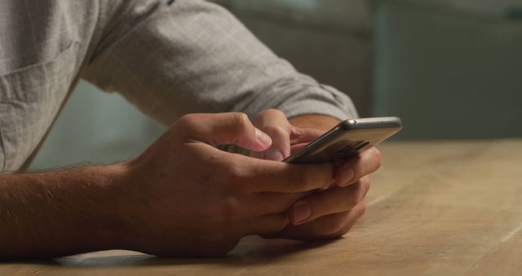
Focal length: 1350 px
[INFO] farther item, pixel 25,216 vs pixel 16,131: pixel 16,131
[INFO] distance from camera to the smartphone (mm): 1064
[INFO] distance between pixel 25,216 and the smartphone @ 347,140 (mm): 274
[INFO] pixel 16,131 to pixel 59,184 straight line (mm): 326
